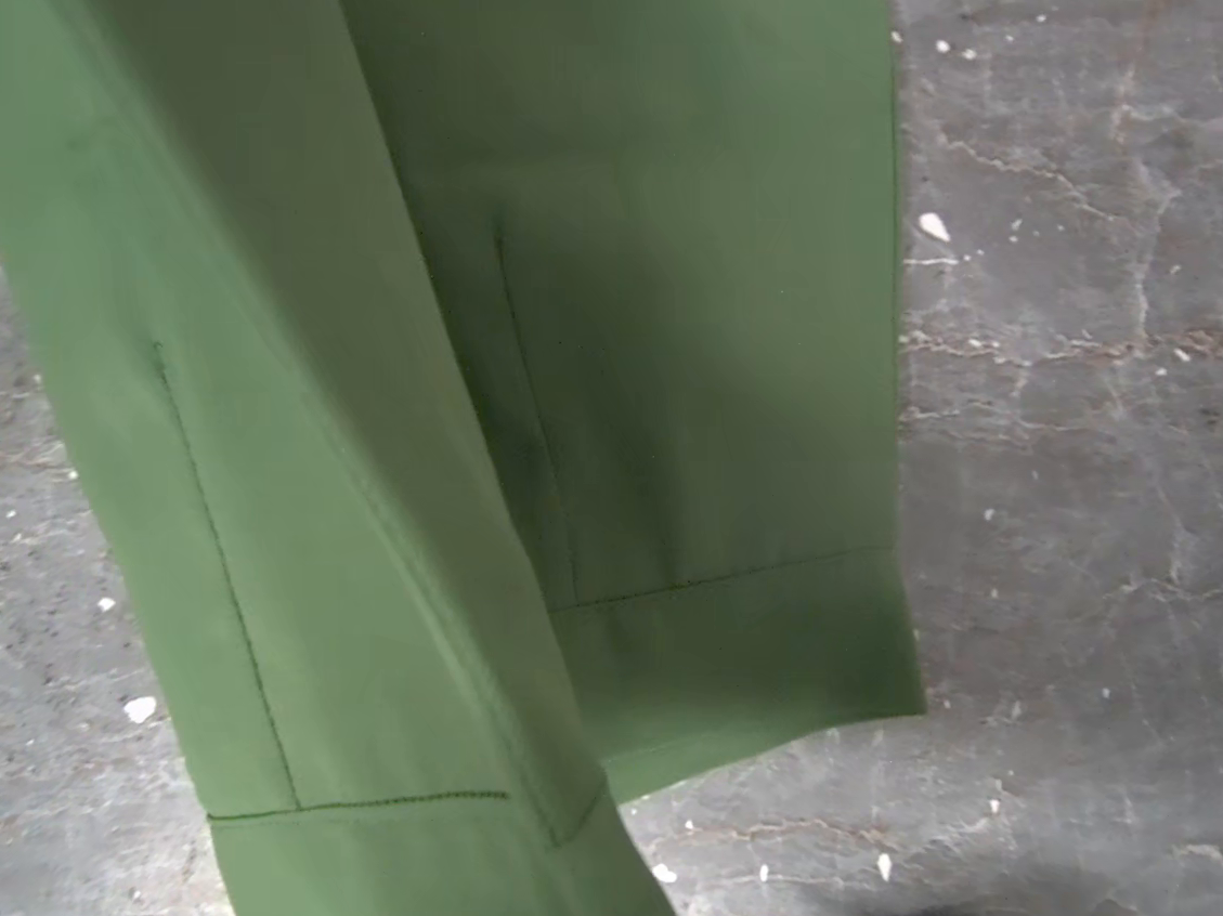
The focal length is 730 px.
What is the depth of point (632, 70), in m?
0.19
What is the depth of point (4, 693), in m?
0.19
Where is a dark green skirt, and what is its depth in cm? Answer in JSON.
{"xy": [438, 193], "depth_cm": 18.8}
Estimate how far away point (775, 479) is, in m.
0.19
